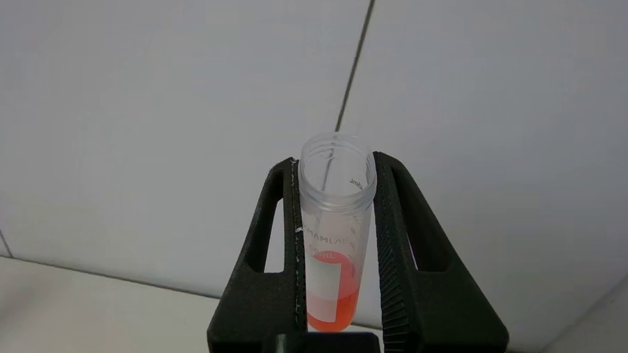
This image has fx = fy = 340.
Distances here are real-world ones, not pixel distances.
Input: Pixel (607, 336) is how far from pixel (505, 321)?
Output: approximately 0.114 m
Input: Ranking pixel (448, 310) and pixel (136, 345) by distance from the camera, which comes out farther?
Output: pixel (136, 345)
Input: the depth at pixel (502, 215)?
Output: approximately 0.384 m
Input: Compute the norm of the vector from pixel (241, 303) to pixel (605, 79).
Output: approximately 0.355 m
